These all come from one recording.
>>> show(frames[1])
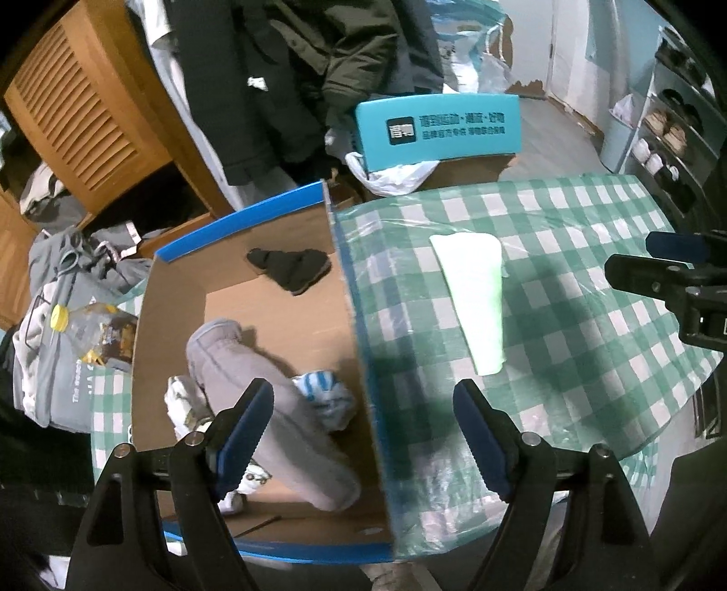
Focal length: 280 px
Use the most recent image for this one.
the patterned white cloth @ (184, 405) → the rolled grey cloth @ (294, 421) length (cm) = 11.0
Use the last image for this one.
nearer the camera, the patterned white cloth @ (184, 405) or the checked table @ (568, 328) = patterned white cloth
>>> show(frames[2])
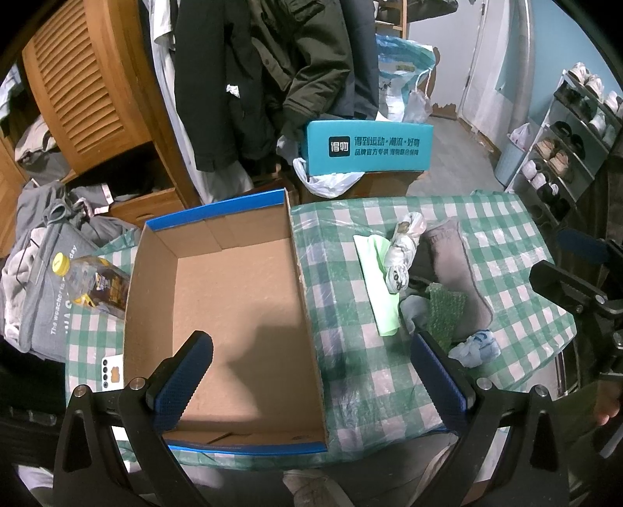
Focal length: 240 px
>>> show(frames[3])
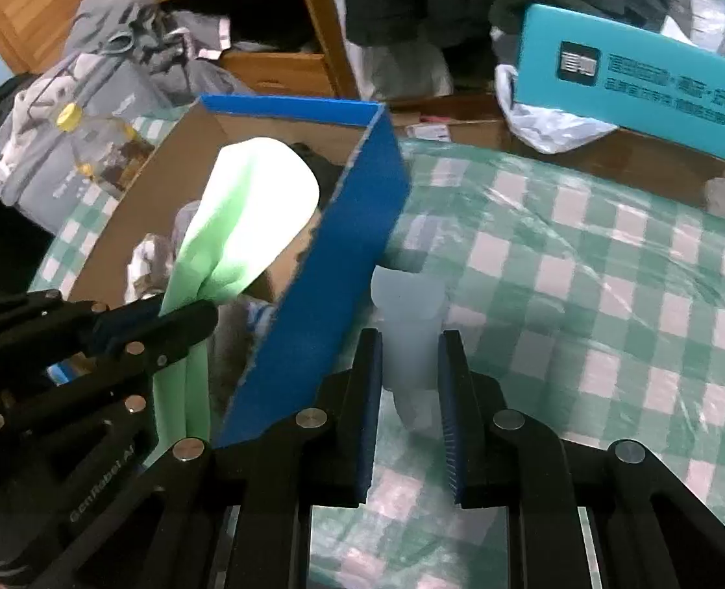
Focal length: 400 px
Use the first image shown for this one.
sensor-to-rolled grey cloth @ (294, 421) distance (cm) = 18.8
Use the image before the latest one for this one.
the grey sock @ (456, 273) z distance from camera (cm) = 32.2
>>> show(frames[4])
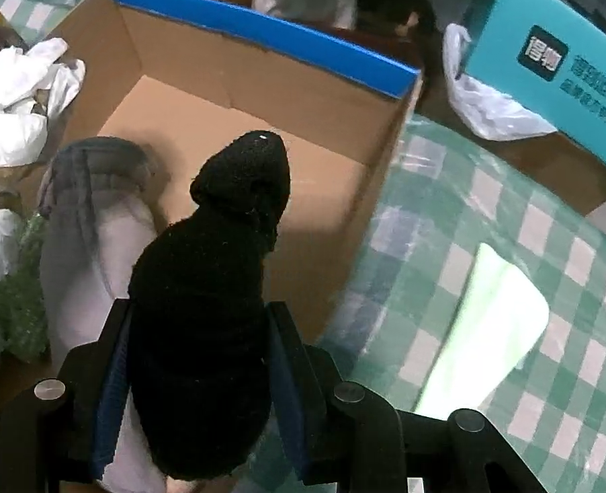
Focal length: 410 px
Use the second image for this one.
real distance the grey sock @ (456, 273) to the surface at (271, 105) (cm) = 58.9
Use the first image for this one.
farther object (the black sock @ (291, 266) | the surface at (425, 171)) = surface at (425, 171)
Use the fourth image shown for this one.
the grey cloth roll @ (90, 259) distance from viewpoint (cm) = 19.7
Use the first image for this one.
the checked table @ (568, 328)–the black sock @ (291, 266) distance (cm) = 32.8
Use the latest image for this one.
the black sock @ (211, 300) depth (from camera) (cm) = 10.1
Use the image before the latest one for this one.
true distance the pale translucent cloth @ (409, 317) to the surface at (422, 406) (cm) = 3.0
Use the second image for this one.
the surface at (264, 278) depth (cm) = 36.4
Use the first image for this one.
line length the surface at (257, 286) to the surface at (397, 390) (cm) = 21.7
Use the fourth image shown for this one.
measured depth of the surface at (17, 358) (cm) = 23.5
